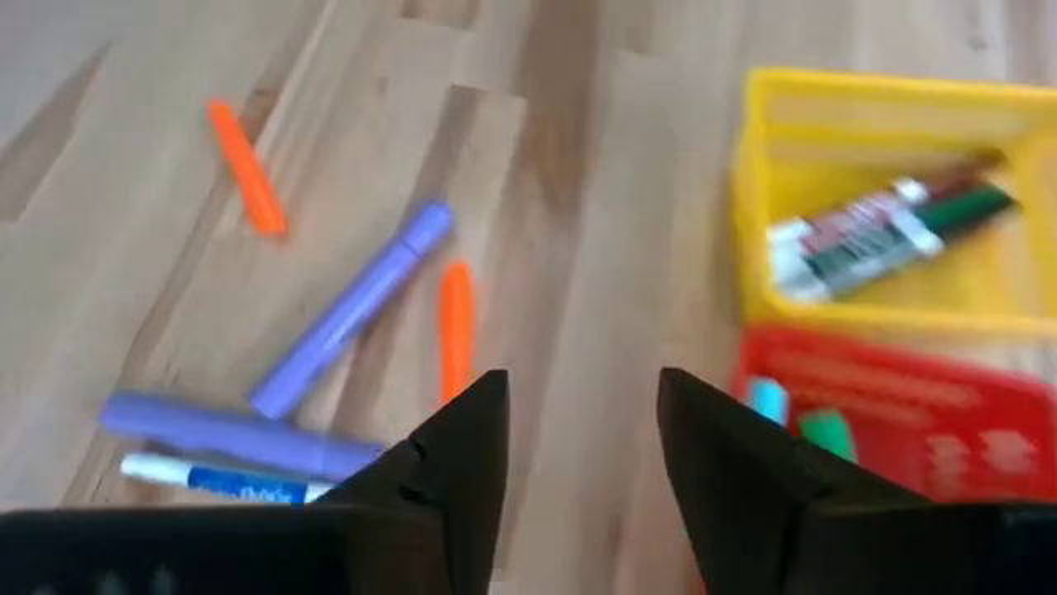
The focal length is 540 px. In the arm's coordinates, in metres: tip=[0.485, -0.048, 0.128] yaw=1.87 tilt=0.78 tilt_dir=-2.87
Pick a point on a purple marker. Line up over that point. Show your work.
Purple marker: at (288, 380)
Spot straight below the gripper: (558, 462)
Offset right in the picture ≈ -0.113 m
Offset up in the picture ≈ 0.031 m
Picture right, in the arm's axes = (cos(yaw), sin(yaw)) = (cos(1.87), sin(1.87)) = (-0.295, 0.956)
Picture up, in the arm's axes = (-sin(yaw), cos(yaw)) = (-0.956, -0.295)
Move = offset right × picture right + offset up × picture up = -0.113 × (-0.295, 0.956) + 0.031 × (-0.956, -0.295) = (0.004, -0.117) m
New position = tip + move = (0.485, -0.048) + (0.004, -0.117) = (0.489, -0.165) m
Distance to move = √(0.004² + (-0.117)²) = 0.117 m
Lined up already (within 0.02 m)? 0.117 ≥ 0.02, so no
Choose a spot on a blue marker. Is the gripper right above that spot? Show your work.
Blue marker: at (152, 468)
Spot straight below the gripper: (558, 462)
Offset right in the picture ≈ -0.164 m
Offset up in the picture ≈ -0.004 m
Picture right, in the arm's axes = (cos(yaw), sin(yaw)) = (cos(1.87), sin(1.87)) = (-0.295, 0.956)
Picture up, in the arm's axes = (-sin(yaw), cos(yaw)) = (-0.956, -0.295)
Move = offset right × picture right + offset up × picture up = -0.164 × (-0.295, 0.956) + (-0.004) × (-0.956, -0.295) = (0.052, -0.156) m
New position = tip + move = (0.485, -0.048) + (0.052, -0.156) = (0.537, -0.204) m
Distance to move = √(0.052² + (-0.156)²) = 0.164 m
Lined up (within 0.02 m)? 0.164 ≥ 0.02, so no
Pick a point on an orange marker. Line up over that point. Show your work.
Orange marker: at (266, 215)
Spot straight below the gripper: (558, 462)
Offset right in the picture ≈ -0.139 m
Offset up in the picture ≈ 0.112 m
Picture right, in the arm's axes = (cos(yaw), sin(yaw)) = (cos(1.87), sin(1.87)) = (-0.295, 0.956)
Picture up, in the arm's axes = (-sin(yaw), cos(yaw)) = (-0.956, -0.295)
Move = offset right × picture right + offset up × picture up = -0.139 × (-0.295, 0.956) + 0.112 × (-0.956, -0.295) = (-0.066, -0.166) m
New position = tip + move = (0.485, -0.048) + (-0.066, -0.166) = (0.419, -0.214) m
Distance to move = √((-0.066)² + (-0.166)²) = 0.179 m
Lined up already (within 0.02 m)? 0.179 ≥ 0.02, so no
